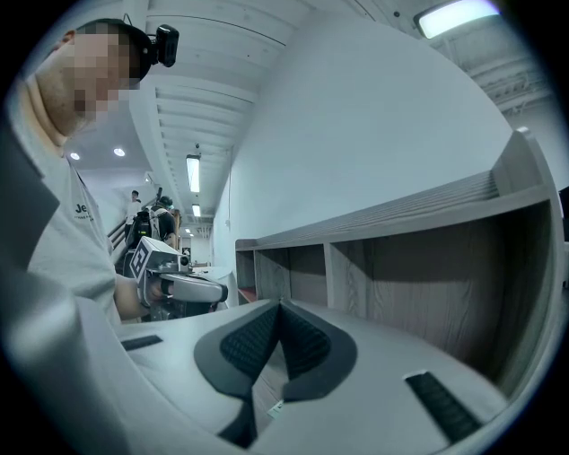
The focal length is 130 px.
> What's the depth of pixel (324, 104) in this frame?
Approximately 34.7 cm.
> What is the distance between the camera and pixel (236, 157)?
Approximately 151.3 cm.
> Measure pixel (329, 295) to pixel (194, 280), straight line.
Approximately 19.3 cm.
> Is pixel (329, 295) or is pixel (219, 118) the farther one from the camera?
Pixel (219, 118).
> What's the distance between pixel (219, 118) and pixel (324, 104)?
Approximately 163.4 cm.
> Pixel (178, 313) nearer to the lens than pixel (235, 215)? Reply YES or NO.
YES.
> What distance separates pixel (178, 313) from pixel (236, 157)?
Approximately 174.1 cm.
